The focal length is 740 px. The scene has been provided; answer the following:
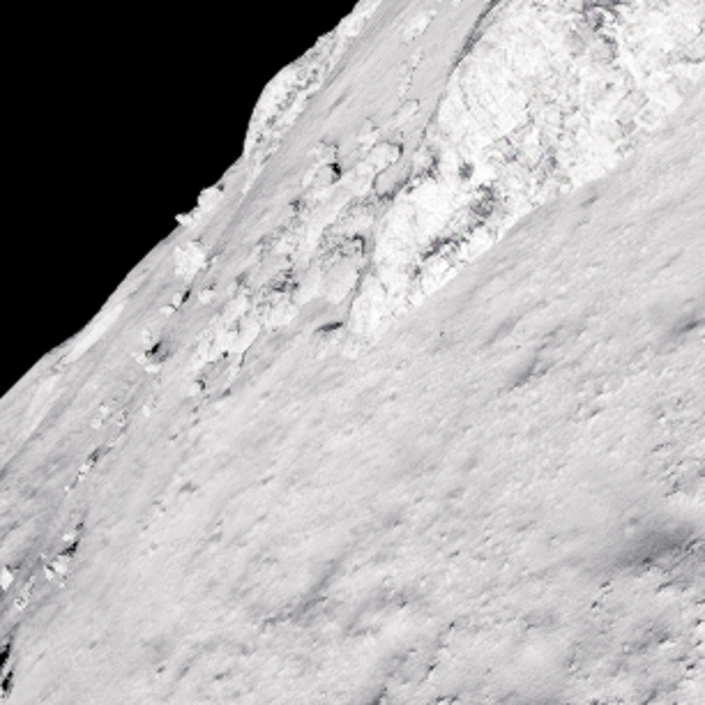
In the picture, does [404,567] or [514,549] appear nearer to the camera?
[514,549]

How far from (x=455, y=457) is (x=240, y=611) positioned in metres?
4.32

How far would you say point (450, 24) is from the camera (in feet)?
55.8

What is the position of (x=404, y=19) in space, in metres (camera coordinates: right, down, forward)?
(1.50, -9.41, 20.00)

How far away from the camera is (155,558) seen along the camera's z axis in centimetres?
1498

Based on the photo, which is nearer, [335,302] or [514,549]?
[514,549]

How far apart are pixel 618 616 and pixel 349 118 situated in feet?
51.9

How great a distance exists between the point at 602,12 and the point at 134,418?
16.4 meters

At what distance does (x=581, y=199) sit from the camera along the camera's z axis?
1027cm

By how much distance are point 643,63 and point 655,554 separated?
22.5 feet

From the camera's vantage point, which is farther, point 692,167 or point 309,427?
point 309,427

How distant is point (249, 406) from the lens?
50.0 ft

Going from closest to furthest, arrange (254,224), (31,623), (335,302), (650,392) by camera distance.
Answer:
(650,392), (335,302), (31,623), (254,224)

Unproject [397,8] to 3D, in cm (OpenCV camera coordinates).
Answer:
(140, -1042, 2140)

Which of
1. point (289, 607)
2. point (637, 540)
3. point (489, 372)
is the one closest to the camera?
point (637, 540)

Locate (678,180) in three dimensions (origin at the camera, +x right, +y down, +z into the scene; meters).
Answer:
(4.22, -2.22, 8.93)

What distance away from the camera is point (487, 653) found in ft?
24.2

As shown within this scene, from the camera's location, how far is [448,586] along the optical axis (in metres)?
8.30

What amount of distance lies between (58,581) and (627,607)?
16273mm

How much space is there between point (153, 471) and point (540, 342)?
443 inches

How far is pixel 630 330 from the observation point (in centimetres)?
818

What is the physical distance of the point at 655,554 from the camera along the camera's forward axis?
6437mm

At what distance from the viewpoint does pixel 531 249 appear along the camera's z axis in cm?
1060
